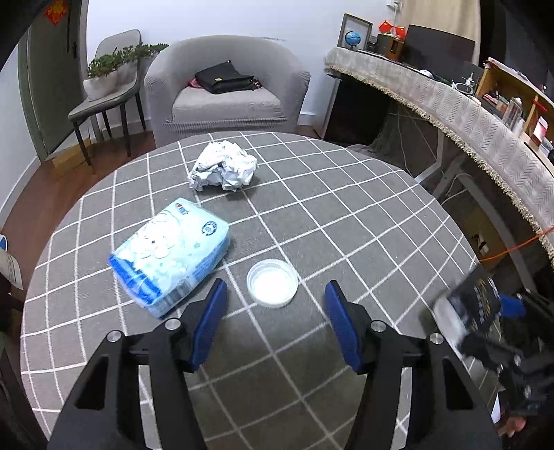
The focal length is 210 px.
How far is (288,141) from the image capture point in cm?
25.9

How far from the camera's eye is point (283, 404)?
8.8 cm

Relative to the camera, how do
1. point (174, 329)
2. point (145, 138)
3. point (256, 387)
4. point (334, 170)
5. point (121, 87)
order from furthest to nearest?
1. point (145, 138)
2. point (121, 87)
3. point (334, 170)
4. point (256, 387)
5. point (174, 329)

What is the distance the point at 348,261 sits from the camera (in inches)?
6.09

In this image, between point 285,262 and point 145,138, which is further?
point 145,138

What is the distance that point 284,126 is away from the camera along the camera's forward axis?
35.92 inches

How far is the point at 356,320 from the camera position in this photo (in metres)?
0.083

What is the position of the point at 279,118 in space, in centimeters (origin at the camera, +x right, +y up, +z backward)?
(1.9, 50.3, -87.6)

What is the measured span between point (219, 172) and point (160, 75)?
0.787m

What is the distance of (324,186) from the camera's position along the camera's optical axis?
0.686 ft

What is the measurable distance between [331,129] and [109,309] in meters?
1.527

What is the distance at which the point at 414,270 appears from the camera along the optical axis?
0.156 m

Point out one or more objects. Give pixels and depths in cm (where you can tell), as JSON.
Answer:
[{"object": "light-blue tissue pack", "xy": [171, 257], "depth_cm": 11.6}, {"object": "cloth-covered desk", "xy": [450, 100]}, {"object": "table", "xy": [346, 221], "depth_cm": 18.1}, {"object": "white plastic lid", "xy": [272, 283], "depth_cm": 13.0}, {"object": "crumpled paper ball", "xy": [223, 165], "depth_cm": 15.8}, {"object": "grey armchair", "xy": [226, 106], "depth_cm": 77.4}]

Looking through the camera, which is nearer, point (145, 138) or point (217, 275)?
point (217, 275)

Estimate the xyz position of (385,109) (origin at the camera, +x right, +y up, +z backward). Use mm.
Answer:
(798, 865, -1215)

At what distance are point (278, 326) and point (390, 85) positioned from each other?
3.633ft

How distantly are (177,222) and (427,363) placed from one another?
15.8 centimetres

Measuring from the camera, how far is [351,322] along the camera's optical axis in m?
0.082
